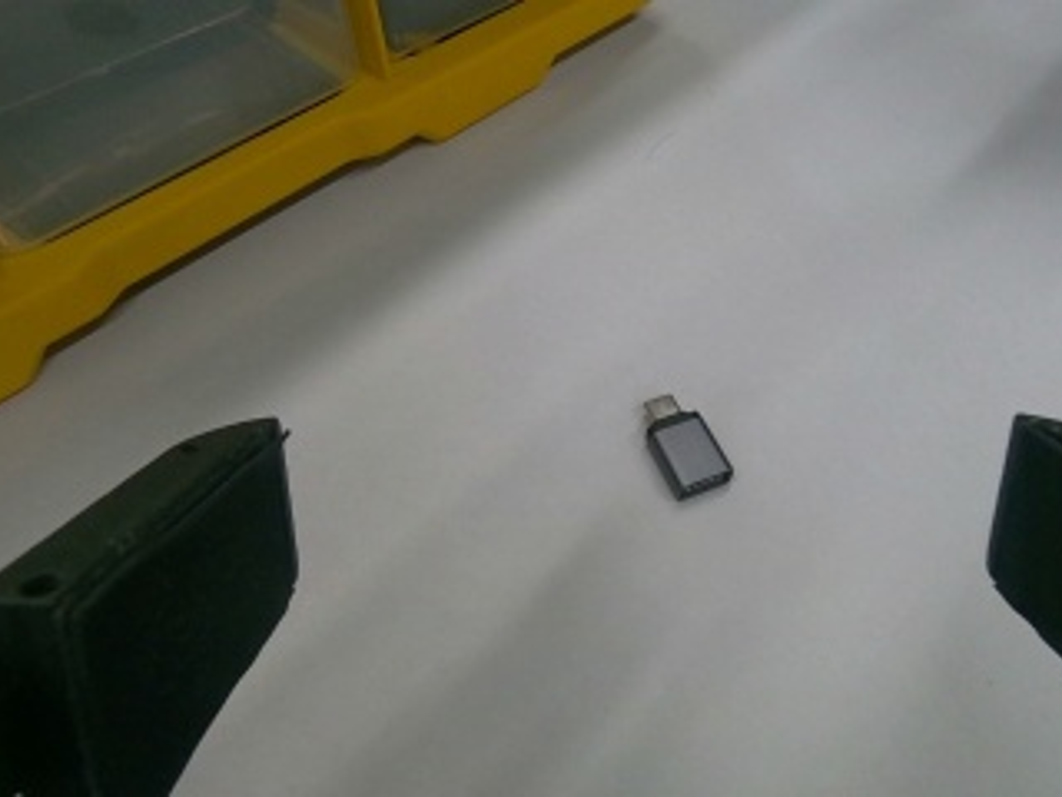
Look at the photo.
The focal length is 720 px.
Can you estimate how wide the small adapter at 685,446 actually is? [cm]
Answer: Close to 1.4 centimeters.
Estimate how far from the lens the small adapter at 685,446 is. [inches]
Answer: It's 6.7 inches away.
